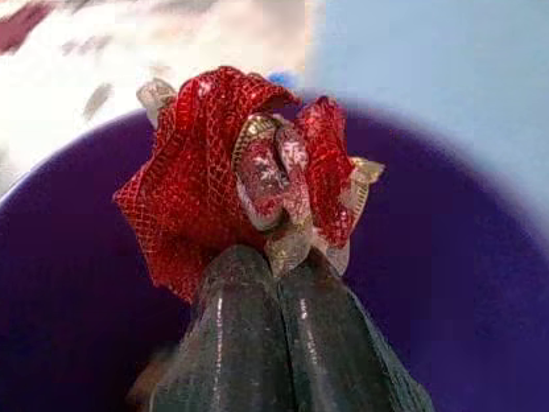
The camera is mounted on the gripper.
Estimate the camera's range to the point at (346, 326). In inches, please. 2.7 inches
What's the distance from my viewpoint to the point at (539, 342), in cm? 25.8 centimeters
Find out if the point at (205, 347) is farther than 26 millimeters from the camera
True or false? true
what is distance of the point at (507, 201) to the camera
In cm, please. 26.7 centimeters
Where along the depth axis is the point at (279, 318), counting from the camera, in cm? 7.1 centimeters
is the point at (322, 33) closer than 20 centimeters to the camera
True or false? false
